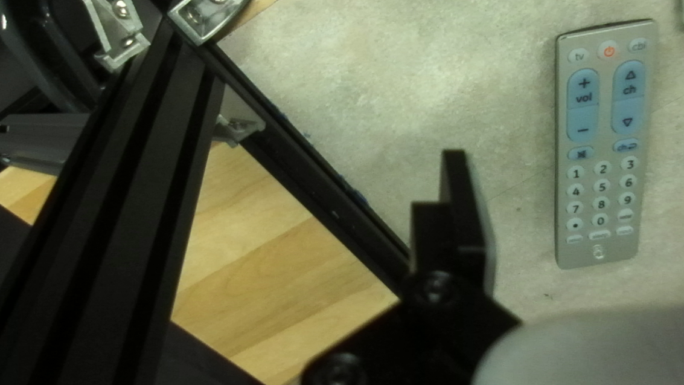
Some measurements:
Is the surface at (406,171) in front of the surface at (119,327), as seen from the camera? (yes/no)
No.

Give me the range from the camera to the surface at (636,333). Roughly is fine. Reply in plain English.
Looks like 8 centimeters.

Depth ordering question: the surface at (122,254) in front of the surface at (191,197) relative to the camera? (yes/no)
Yes.

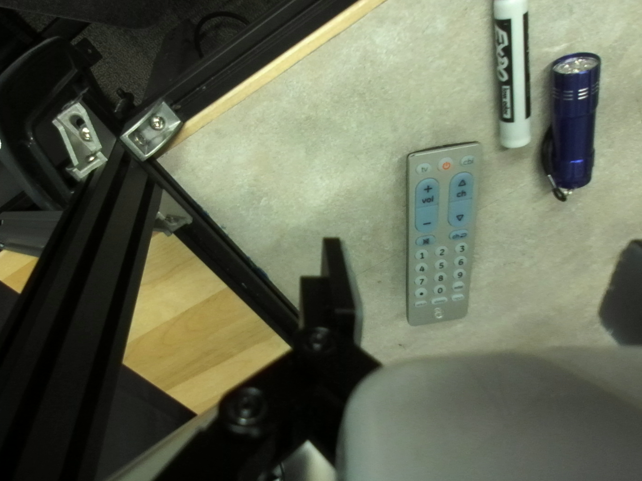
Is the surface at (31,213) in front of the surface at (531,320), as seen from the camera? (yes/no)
Yes.

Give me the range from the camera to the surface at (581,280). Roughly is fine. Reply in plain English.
Looks like 43 centimeters.

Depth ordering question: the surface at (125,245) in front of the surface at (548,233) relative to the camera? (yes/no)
Yes.

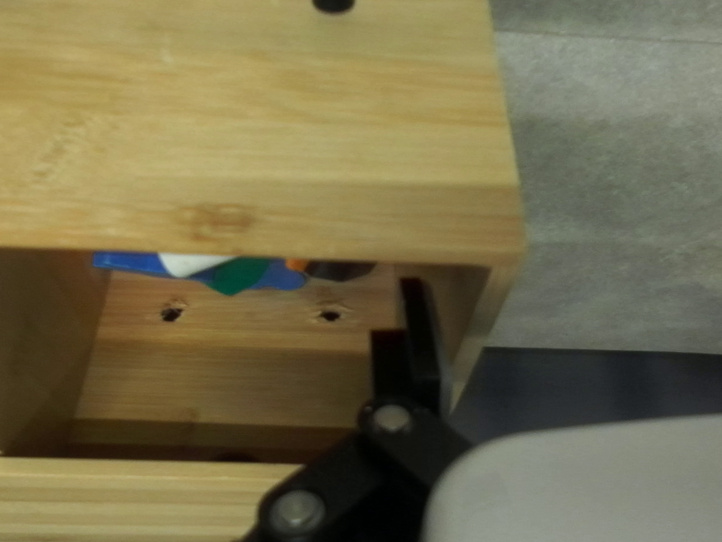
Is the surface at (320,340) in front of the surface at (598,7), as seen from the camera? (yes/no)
No.

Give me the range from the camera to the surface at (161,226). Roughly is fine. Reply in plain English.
Looks like 12 centimeters.

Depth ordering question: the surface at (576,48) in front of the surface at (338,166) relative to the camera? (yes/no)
No.

